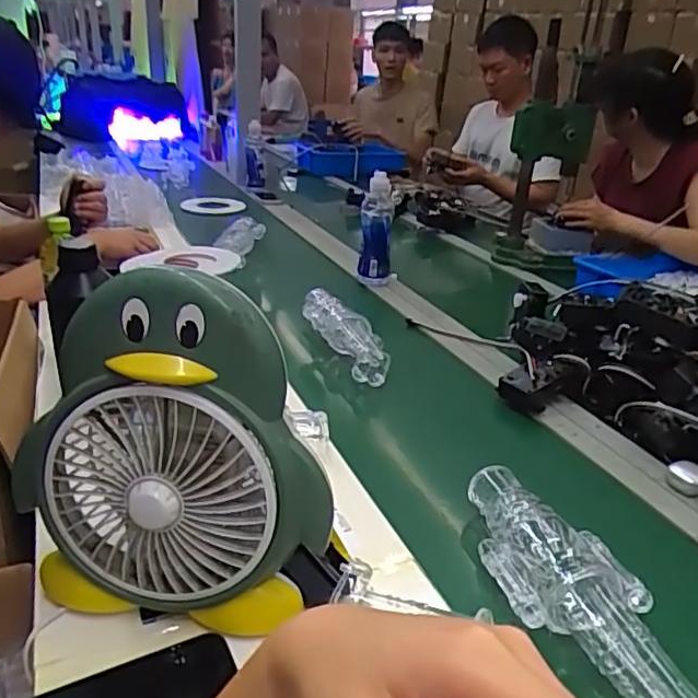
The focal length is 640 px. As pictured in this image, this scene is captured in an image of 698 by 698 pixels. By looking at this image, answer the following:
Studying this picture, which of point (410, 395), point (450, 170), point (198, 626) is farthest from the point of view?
point (450, 170)

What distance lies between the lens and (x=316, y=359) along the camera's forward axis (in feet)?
3.654

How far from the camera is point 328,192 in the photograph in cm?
254.0

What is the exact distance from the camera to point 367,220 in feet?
4.454

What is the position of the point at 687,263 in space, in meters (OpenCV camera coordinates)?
(0.763, -0.194, 1.430)

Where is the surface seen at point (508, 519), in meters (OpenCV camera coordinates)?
(0.155, 0.166, 0.620)

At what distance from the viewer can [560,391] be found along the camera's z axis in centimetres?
92.8

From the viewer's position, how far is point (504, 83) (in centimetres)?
217.5

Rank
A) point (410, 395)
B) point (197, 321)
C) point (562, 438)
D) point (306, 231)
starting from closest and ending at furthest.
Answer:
point (197, 321)
point (562, 438)
point (410, 395)
point (306, 231)

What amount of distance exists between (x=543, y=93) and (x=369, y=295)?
69.5 centimetres

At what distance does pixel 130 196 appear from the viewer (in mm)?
1840

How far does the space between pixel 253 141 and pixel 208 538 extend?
6.685 feet

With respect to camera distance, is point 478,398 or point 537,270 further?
point 537,270

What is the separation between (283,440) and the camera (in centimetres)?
49.3

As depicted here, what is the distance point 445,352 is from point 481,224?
89.9 centimetres

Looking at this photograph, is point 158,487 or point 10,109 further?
point 10,109

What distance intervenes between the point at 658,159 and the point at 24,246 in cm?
152.9

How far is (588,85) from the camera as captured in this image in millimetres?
1430

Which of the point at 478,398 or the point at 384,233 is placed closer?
the point at 478,398

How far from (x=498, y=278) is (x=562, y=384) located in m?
0.779

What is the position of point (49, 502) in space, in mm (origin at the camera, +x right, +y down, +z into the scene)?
(-237, 122, 505)

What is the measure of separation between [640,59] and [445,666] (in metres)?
1.524

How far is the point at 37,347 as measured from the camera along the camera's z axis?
1.009 m
